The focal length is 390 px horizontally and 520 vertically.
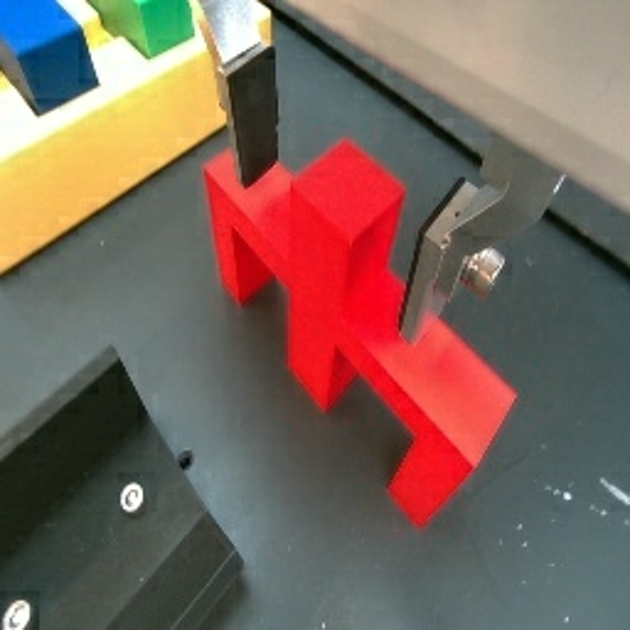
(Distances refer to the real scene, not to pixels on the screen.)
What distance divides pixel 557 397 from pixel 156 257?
0.253 metres

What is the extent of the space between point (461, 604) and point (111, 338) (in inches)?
8.21

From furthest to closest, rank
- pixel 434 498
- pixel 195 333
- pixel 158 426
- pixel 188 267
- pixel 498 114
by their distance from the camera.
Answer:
1. pixel 188 267
2. pixel 195 333
3. pixel 158 426
4. pixel 434 498
5. pixel 498 114

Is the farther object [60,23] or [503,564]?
[60,23]

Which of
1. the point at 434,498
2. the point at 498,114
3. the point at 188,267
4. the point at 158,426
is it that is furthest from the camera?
the point at 188,267

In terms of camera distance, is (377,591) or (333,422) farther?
(333,422)

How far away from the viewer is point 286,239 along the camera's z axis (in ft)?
0.564

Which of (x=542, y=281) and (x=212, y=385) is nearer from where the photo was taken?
(x=212, y=385)

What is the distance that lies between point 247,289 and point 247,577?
118 mm

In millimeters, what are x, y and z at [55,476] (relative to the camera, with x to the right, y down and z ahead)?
(-109, 52, 164)

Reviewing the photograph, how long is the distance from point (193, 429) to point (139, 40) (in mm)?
197

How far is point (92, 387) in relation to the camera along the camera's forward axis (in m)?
0.158

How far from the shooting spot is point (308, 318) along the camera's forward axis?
0.570 ft

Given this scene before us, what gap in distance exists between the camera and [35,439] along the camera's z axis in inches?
5.84

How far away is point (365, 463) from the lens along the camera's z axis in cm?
19.7

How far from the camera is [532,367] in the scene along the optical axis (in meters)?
0.227

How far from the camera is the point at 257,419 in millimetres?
204

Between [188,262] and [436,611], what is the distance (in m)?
0.201

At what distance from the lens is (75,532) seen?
0.169m

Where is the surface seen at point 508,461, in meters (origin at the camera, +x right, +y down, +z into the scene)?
(0.106, 0.058, 0.201)

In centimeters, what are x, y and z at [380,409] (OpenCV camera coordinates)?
(4.0, 3.9, 21.1)

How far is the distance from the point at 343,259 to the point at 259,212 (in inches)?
2.36

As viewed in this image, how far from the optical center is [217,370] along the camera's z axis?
0.708 feet
